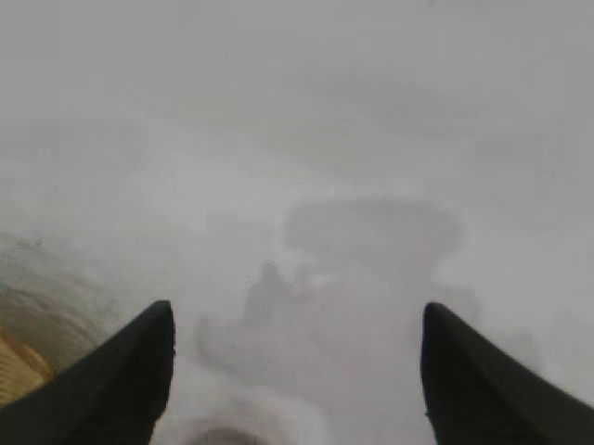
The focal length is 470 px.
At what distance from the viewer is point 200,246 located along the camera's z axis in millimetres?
285

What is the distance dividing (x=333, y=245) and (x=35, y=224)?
0.615 feet

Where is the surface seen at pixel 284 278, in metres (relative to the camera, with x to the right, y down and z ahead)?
(-0.009, 0.038, 0.275)

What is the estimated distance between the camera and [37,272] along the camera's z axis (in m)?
0.296

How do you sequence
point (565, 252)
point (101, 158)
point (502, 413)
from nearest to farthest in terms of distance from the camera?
1. point (502, 413)
2. point (565, 252)
3. point (101, 158)

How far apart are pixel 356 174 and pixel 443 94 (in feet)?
0.230

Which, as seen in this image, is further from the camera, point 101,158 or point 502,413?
point 101,158

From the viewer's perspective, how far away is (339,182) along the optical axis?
28.1 cm

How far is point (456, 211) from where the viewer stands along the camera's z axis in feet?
0.883

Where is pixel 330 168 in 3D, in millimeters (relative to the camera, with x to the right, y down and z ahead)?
(18, -26, 284)

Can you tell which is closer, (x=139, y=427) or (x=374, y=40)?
(x=139, y=427)

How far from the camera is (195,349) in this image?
0.901 feet

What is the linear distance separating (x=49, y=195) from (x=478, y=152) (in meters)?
0.264

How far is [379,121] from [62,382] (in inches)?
9.29

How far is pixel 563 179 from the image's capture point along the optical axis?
0.867ft

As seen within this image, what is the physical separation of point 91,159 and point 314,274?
0.526 ft

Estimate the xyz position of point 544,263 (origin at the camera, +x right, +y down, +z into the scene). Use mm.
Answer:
(131, 28, 258)

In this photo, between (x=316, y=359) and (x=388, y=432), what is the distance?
52 millimetres

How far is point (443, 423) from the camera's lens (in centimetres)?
10.7

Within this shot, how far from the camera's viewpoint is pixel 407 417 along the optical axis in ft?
0.830

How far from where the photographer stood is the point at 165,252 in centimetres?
28.7

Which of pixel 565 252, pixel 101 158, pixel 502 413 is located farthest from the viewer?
pixel 101 158

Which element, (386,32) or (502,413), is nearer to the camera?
(502,413)
